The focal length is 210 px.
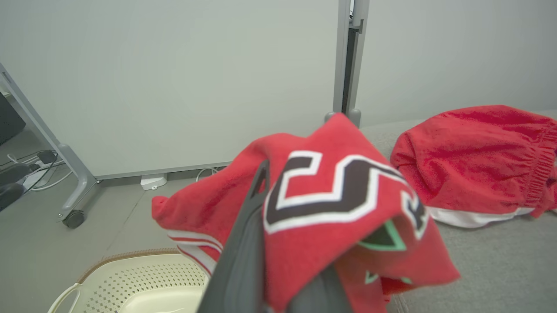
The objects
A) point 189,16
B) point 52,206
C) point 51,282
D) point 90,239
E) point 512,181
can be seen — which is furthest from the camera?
point 52,206

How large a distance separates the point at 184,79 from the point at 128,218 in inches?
20.67

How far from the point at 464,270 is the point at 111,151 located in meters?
0.965

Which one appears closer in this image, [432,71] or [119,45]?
[119,45]

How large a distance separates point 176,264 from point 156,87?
1.597 ft

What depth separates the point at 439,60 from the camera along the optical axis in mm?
597

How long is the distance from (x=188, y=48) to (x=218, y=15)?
4.60 inches

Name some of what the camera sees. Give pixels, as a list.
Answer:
- emblem (333, 193)

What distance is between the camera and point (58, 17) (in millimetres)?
498

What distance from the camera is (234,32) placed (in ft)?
1.784

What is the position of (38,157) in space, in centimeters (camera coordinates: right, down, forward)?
(-122.2, 1.1, 103.7)

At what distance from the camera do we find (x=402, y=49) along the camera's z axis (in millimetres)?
580

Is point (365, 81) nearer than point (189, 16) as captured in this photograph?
No

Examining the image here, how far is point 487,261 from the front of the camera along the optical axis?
0.190 metres

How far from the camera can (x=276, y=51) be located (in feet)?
1.889

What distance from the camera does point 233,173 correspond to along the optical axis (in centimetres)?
11.1

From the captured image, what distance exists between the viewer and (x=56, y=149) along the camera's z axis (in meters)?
0.735

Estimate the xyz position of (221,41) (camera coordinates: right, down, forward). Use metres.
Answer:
(-0.144, -0.298, 0.555)
